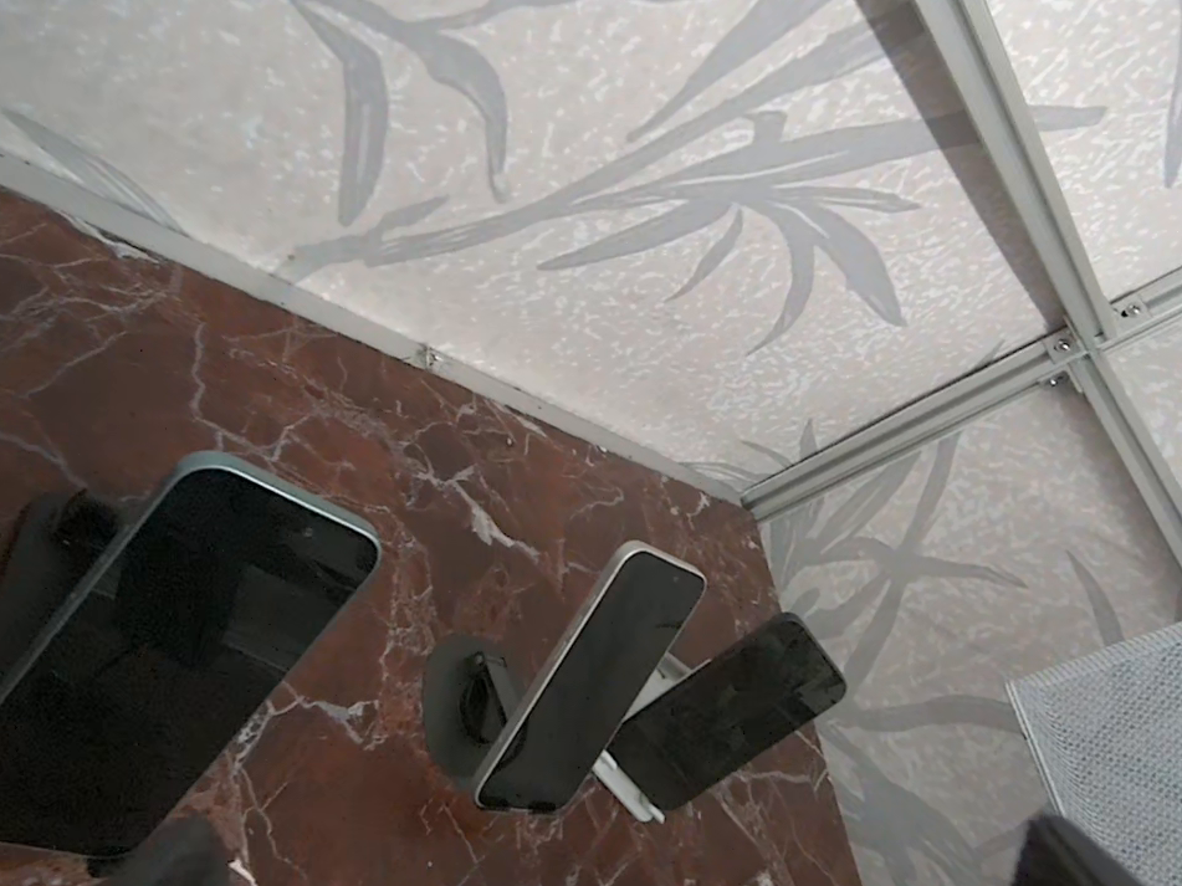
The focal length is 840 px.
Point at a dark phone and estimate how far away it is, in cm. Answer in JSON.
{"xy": [769, 680], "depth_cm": 51.8}
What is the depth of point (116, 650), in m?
0.251
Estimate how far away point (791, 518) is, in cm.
96.2
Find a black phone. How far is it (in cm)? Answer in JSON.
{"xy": [215, 587], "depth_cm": 25.5}
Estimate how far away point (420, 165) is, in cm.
49.1
